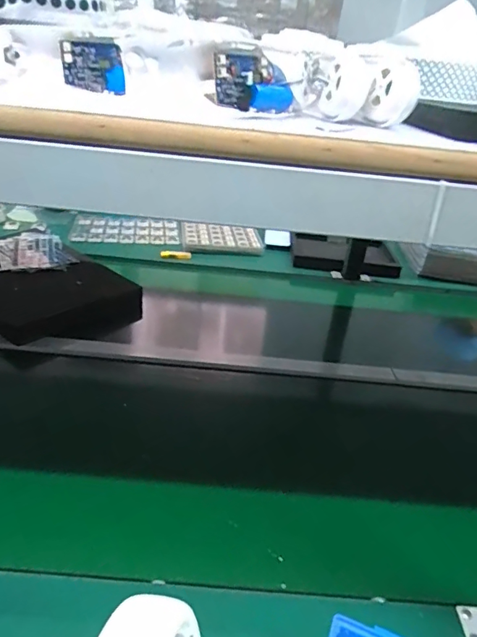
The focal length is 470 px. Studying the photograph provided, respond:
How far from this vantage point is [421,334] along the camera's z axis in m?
1.901

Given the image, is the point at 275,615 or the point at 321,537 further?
the point at 321,537

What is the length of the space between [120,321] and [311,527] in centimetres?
60.3

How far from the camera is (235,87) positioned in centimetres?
34.5

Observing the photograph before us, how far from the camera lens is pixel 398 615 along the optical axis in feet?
1.607

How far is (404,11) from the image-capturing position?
1.136 metres

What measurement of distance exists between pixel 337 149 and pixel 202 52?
0.422ft

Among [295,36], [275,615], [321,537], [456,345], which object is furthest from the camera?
[456,345]

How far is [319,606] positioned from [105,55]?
0.565 metres

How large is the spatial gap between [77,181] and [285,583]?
0.470m

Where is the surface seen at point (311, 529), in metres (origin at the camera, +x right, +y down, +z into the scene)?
(0.091, 0.262, 0.582)

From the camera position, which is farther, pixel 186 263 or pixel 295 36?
pixel 186 263

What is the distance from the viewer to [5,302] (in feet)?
3.221

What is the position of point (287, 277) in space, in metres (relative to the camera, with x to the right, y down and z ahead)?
(0.143, -0.120, 1.360)

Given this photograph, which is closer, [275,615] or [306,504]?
[275,615]

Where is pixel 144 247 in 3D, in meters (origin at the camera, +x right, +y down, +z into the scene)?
(-0.270, -0.206, 1.351)

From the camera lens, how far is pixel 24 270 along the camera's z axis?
1047 mm

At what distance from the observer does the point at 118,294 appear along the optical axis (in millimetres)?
1020

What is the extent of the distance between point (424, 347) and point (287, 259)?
2.954 ft

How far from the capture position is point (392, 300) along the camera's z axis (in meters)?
1.348

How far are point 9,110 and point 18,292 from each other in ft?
2.621

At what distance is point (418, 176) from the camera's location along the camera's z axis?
0.953 feet

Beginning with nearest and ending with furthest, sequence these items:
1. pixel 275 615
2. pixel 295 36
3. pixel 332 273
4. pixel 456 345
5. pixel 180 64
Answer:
pixel 180 64
pixel 275 615
pixel 295 36
pixel 332 273
pixel 456 345
